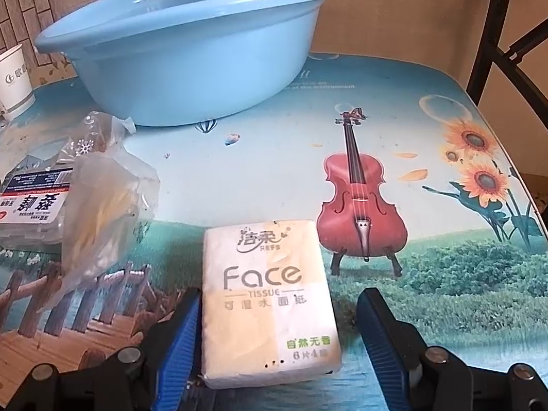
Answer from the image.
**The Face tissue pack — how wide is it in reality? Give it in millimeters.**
Roughly 46 millimetres.

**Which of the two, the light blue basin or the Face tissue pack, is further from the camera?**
The light blue basin.

